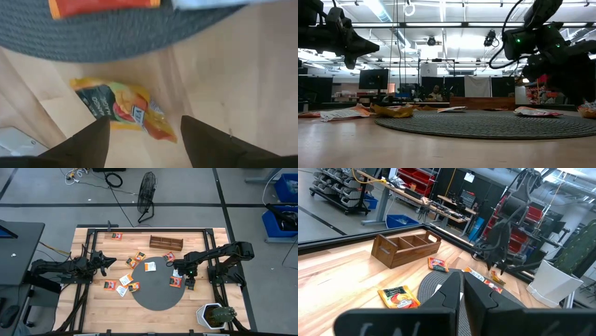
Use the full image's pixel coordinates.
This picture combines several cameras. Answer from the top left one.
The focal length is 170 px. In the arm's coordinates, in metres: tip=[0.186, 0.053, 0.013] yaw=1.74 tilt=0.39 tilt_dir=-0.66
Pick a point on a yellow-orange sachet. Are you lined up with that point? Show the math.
Yellow-orange sachet: pixel (122, 109)
Where the gripper would land: (150, 113)
Offset right in the picture ≈ -0.022 m
Offset up in the picture ≈ -0.003 m
Picture right, in the arm's axes = (cos(yaw), sin(yaw)) = (cos(1.74), sin(1.74)) = (-0.168, 0.986)
Picture up, in the arm's axes = (-sin(yaw), cos(yaw)) = (-0.986, -0.168)
Move = offset right * picture right + offset up * picture up = -0.022 * (-0.168, 0.986) + (-0.003) * (-0.986, -0.168) = (0.007, -0.021) m
Target = tip + move = (0.186, 0.053) + (0.007, -0.021) = (0.193, 0.032) m
Distance to move = sqrt(0.007^2 + (-0.021)^2) = 0.022 m
Lined up (within 0.02 m)? 0.022 >= 0.02, so no
